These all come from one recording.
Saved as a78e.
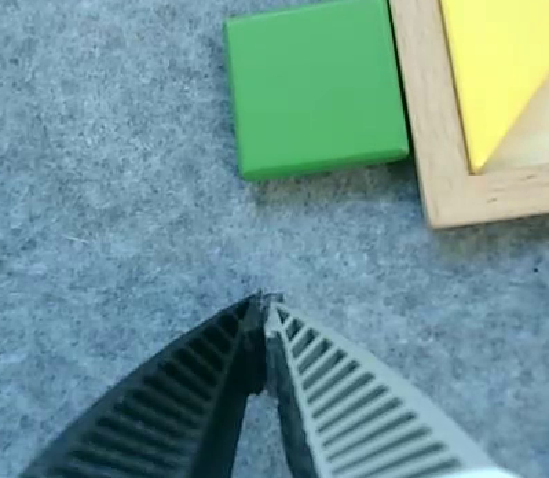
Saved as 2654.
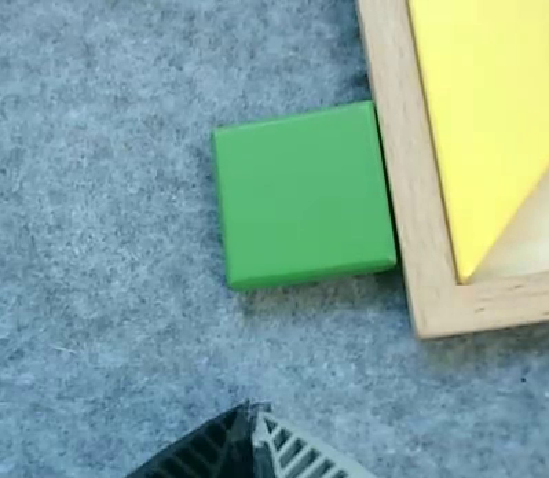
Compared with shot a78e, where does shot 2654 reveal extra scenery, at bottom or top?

top

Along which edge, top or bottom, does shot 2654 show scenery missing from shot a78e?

top

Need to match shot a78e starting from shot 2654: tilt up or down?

down

